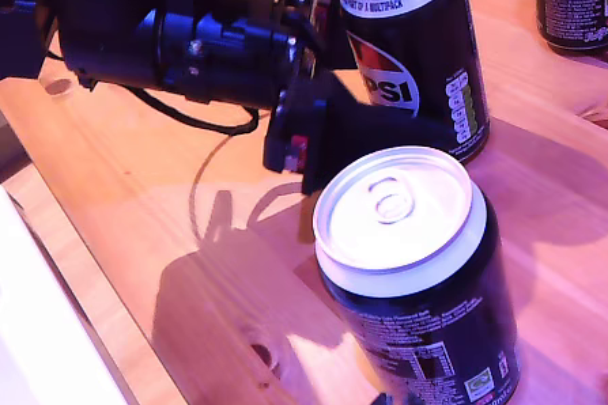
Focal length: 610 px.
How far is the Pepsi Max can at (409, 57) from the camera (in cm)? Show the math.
Real size ≈ 6.1 cm
Edges: (359, 67), (475, 45)
Apparent size = √((475 − 359)² + (67 − 45)²) = 118 px
Distance from the camera = focal length × real size / apparent size = 610 × 6.1 / 118 = 31.5 cm
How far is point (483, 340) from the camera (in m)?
0.220
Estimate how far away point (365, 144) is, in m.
0.315
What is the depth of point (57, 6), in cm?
29.0
